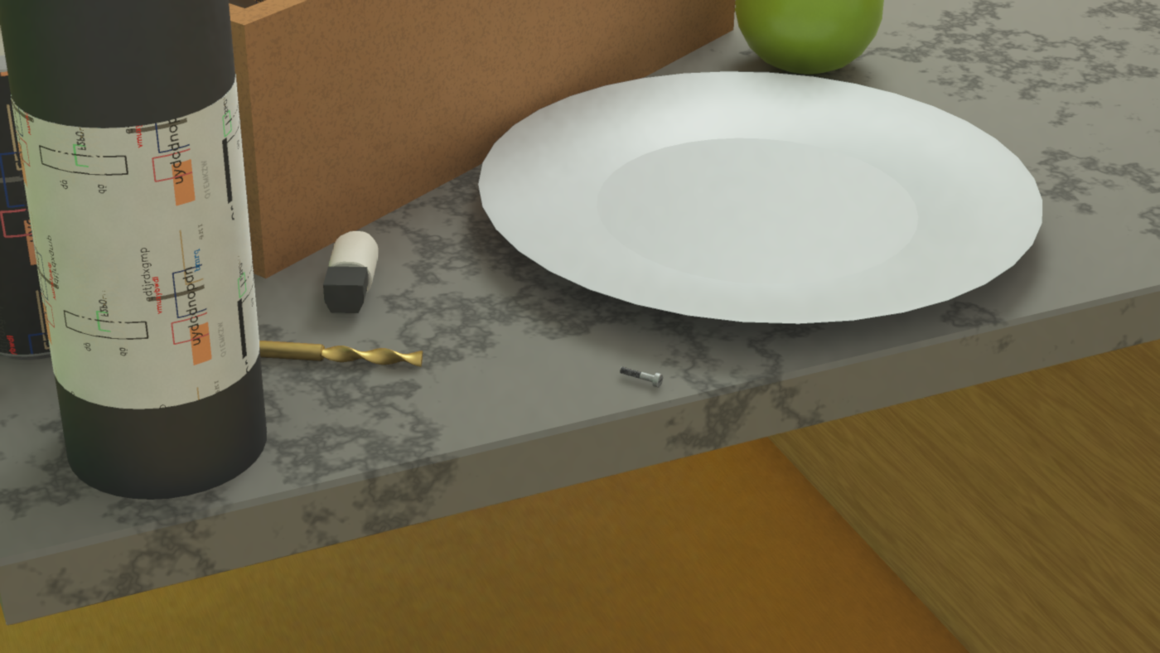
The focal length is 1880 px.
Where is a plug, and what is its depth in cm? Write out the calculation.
Location: (350, 272)
Edge pixels: (328, 267), (372, 278)
Size in pixels = sqrt((372 - 328)^2 + (278 - 267)^2) = 45 px
True size ≈ 2.0 cm
Distance from the camera = focal length * true size / size in pixels = 1880 * 2.0 / 45 = 83.6 cm
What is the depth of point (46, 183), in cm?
63.8
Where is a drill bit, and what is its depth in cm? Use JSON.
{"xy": [334, 353], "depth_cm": 77.8}
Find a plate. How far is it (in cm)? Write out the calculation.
Location: (761, 197)
Edge pixels: (479, 188), (1041, 205)
Size in pixels = sqrt((1041 - 479)^2 + (205 - 188)^2) = 562 px
True size ≈ 26.1 cm
Distance from the camera = focal length * true size / size in pixels = 1880 * 26.1 / 562 = 87.3 cm
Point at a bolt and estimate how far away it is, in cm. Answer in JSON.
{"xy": [643, 375], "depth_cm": 76.6}
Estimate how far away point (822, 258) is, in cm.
85.4
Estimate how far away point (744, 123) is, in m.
0.971
